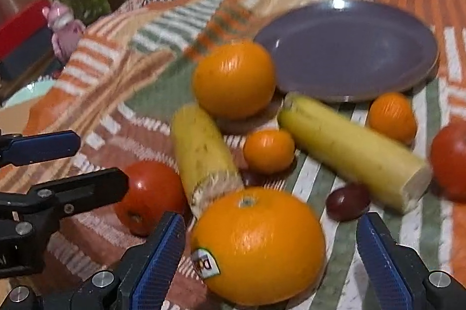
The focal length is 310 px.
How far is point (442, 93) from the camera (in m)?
0.23
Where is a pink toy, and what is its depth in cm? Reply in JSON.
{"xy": [63, 26], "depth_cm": 77.7}
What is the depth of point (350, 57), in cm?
29.0
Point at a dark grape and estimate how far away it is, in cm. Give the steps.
Position in the image: (348, 202)
Opposite edges: (326, 212), (369, 194)
Apparent size = sqrt((369 - 326)^2 + (212 - 194)^2) = 47 px
Actual size: about 2.7 cm
Distance = focal length * actual size / apparent size = 310 * 2.7 / 47 = 17.8 cm
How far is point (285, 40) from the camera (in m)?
0.32
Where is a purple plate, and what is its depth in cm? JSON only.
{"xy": [353, 51], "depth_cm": 29.5}
